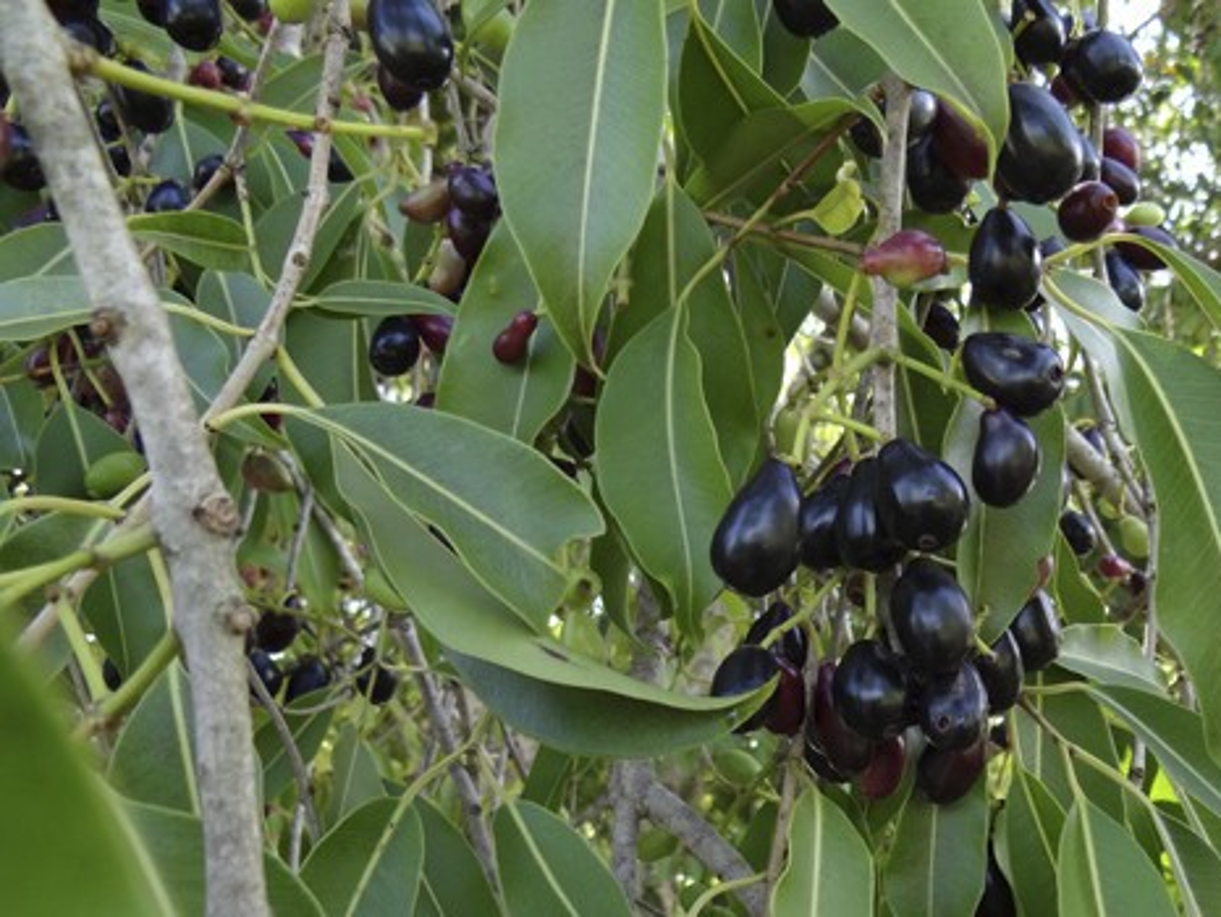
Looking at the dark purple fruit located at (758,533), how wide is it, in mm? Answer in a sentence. Side to side, the width of the dark purple fruit located at (758,533) is about 14mm.
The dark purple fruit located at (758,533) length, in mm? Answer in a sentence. Lengthwise, the dark purple fruit located at (758,533) comes in at around 25mm.
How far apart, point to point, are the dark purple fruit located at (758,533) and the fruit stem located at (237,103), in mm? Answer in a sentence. The segment joining the dark purple fruit located at (758,533) and the fruit stem located at (237,103) has a length of 123mm.
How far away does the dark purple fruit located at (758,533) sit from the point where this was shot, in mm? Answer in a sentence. Seen from the camera, the dark purple fruit located at (758,533) lies at a depth of 477mm.
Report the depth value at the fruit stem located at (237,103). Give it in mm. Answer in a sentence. The z-distance from the camera to the fruit stem located at (237,103) is 423mm.
